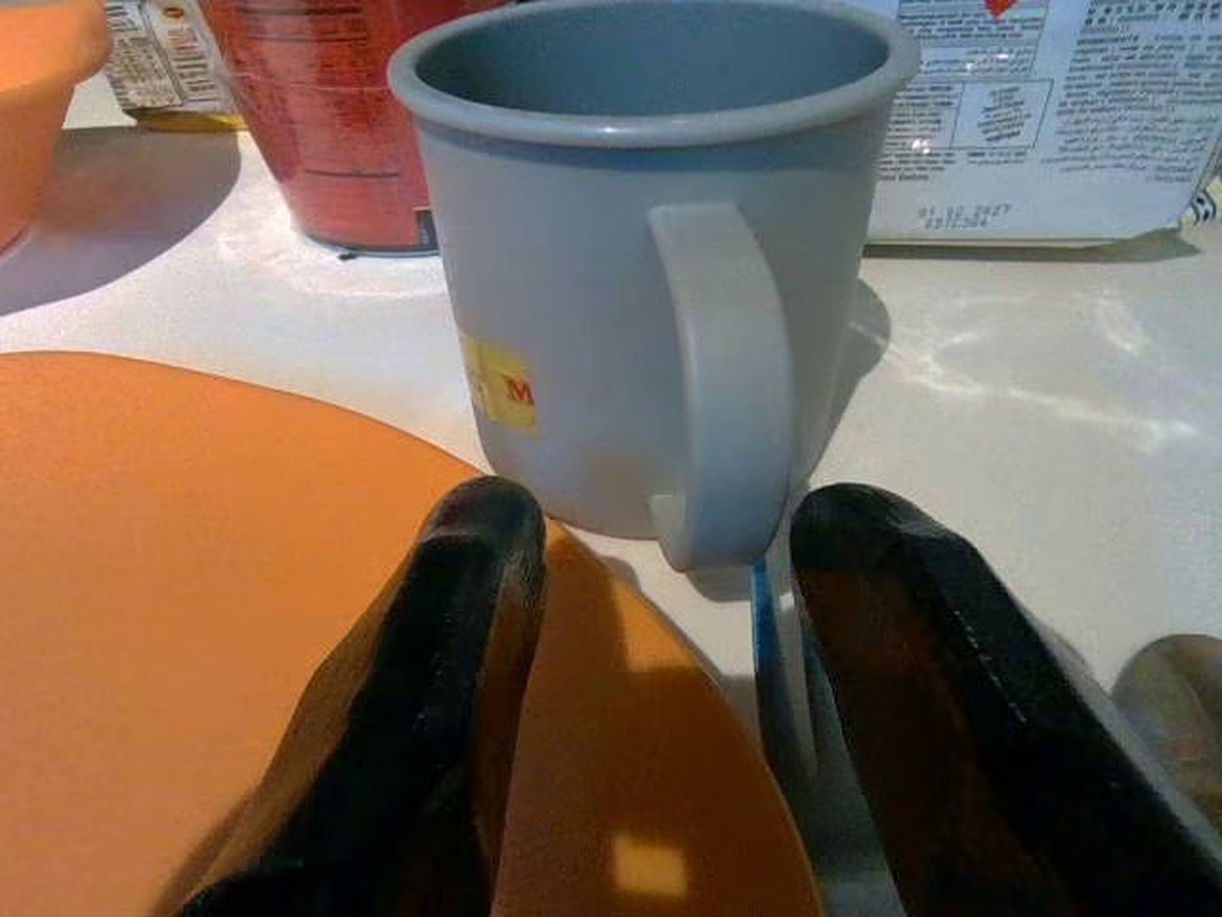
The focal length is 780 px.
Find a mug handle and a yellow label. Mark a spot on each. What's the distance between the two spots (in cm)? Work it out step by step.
Mug handle: at (718, 516), depth ≈ 9.6 cm
Yellow label: at (499, 373), depth ≈ 13.3 cm
Offset across the image ≈ 3.9 cm
Depth offset = 13.3 - 9.6 = 3.7 cm
Total distance = √(offset across the image² + depth offset²) = √(3.9² + 3.7²) = 5.4 cm
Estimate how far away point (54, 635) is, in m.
0.128
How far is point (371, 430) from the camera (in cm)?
15.5
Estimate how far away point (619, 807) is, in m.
0.098
